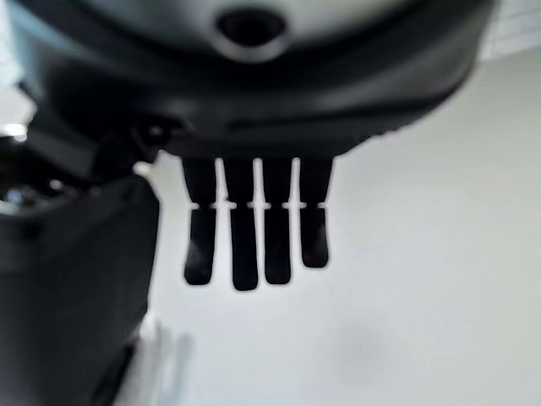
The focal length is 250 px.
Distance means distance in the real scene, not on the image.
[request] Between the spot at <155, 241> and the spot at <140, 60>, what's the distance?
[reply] 3 inches
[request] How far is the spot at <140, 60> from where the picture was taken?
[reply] 2 inches
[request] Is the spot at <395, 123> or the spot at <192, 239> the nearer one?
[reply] The spot at <395, 123>
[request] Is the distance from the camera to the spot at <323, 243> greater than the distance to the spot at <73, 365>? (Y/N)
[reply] Y
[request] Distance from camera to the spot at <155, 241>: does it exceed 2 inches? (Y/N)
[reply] Y
